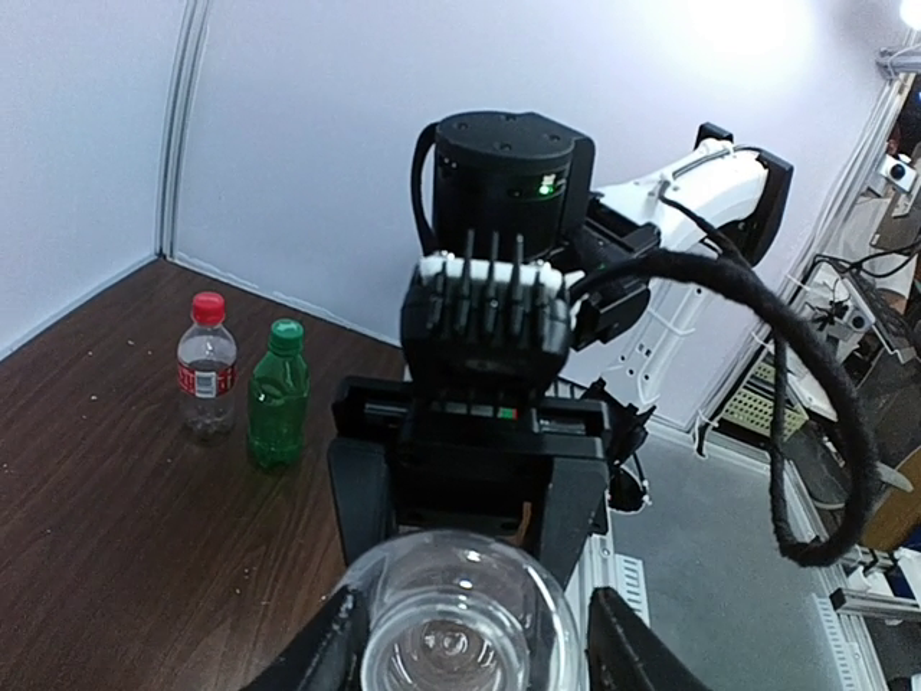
Q1. Does 20 centimeters of forward motion overshoot the red cap @ (209, 310), in terms of where the gripper's fingertips end up?
A1. no

Q2. Say the robot moves its gripper 20 centimeters forward in the direction it's pointing. Would the fingertips end up short of where they'd be level with the red-labelled bottle @ (206, 353)?
A2. yes

Q3. Hey, can you tell whether the red-labelled bottle @ (206, 353) is left or right of the gripper in this picture?
A3. left

Q4. Tell me if the fingertips are on the left or right side of the red cap @ (209, 310) as seen in the image.
A4. right

Q5. Please state how far the green cap @ (285, 339) has to travel left/right, up/down and forward/back, in directions relative to the camera, to get to the red cap @ (209, 310). Report lengths in cm.
A5. 7.6 centimeters left, 2.7 centimeters up, 0.5 centimeters back

Q6. Along the horizontal axis, is the gripper to the left of the green bottle @ (279, 382)?
A6. no

